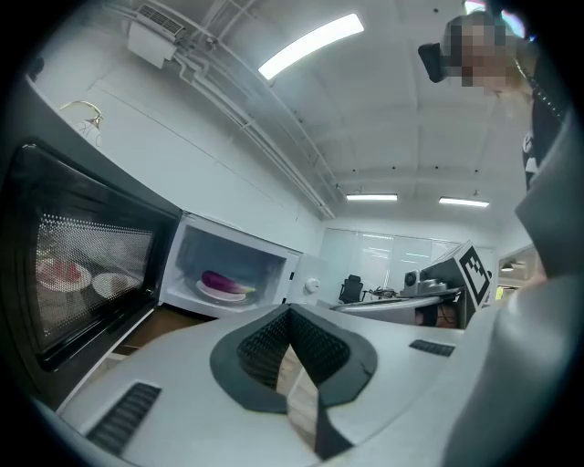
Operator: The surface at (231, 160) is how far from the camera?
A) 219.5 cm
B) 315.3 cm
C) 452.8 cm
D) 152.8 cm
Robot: A
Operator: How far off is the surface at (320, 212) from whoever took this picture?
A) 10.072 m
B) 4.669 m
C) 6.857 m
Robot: B
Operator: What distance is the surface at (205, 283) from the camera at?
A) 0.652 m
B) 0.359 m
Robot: B
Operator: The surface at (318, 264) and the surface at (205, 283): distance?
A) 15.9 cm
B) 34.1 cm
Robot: B
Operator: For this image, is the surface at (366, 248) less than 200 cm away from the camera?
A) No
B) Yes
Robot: A
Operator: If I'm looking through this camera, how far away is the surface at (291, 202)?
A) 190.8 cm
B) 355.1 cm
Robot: B
